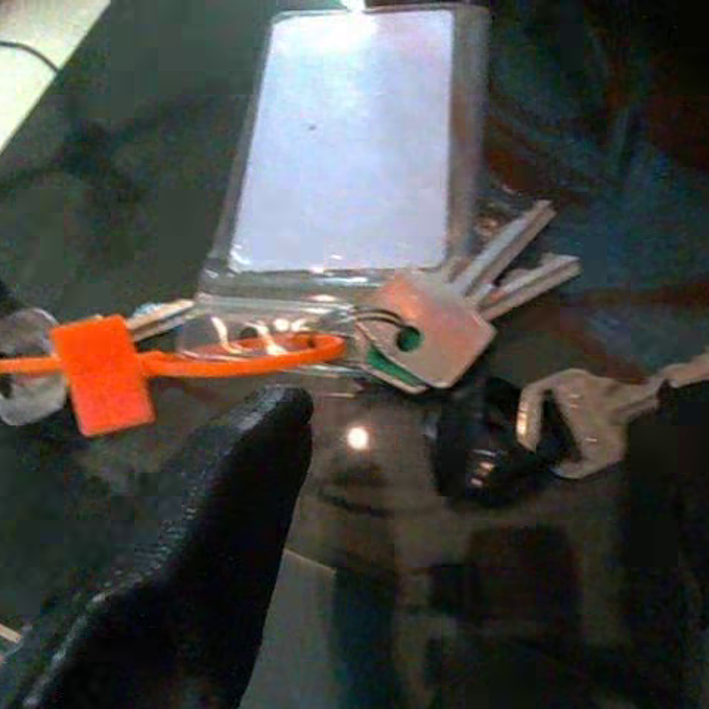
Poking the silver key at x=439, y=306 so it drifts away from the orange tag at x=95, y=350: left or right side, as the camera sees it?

Left

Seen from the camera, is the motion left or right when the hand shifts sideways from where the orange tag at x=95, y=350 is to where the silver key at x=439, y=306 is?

Right

